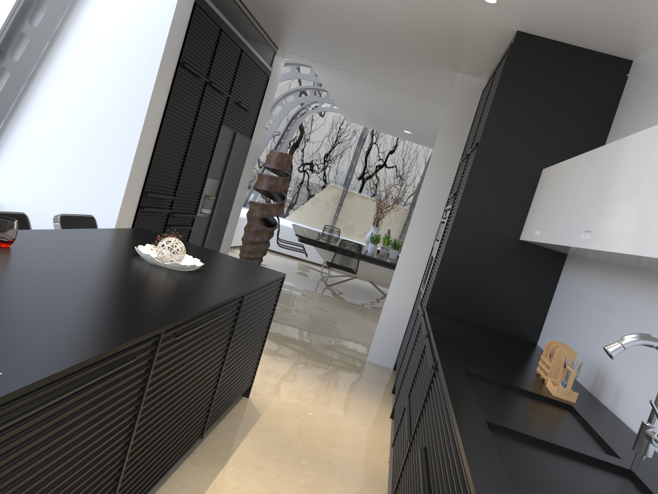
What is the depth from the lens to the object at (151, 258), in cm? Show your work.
Edges: (134, 247), (202, 265)
Real size across the view ≈ 34.7 cm
Size in the image = √((202 - 134)² + (265 - 247)²) = 70 px
Focal length ≈ 570 px
Depth = focal length × real size / size in the image = 570 × 34.7 / 70 = 282.6 cm
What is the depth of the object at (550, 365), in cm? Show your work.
Edges: (566, 344), (537, 374)
Real size across the view ≈ 20.6 cm
Size in the image = √((566 - 537)² + (374 - 344)²) = 42 px
Depth = focal length × real size / size in the image = 570 × 20.6 / 42 = 279.6 cm
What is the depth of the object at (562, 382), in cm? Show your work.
Edges: (567, 359), (556, 398)
Real size across the view ≈ 18.1 cm
Size in the image = √((567 - 556)² + (398 - 359)²) = 41 px
Depth = focal length × real size / size in the image = 570 × 18.1 / 41 = 251.6 cm
